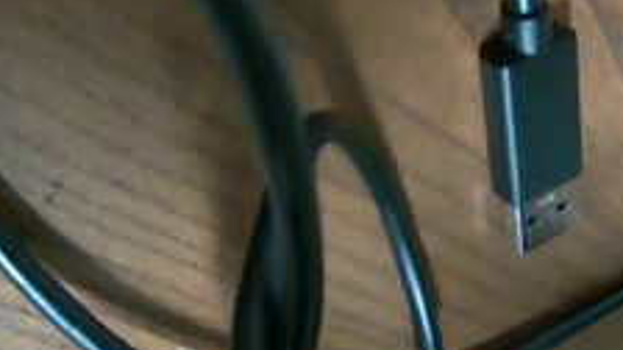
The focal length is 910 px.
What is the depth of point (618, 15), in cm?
14.7
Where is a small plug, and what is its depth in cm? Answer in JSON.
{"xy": [524, 54], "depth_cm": 13.6}
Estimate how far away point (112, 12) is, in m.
0.111
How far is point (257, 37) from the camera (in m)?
0.115
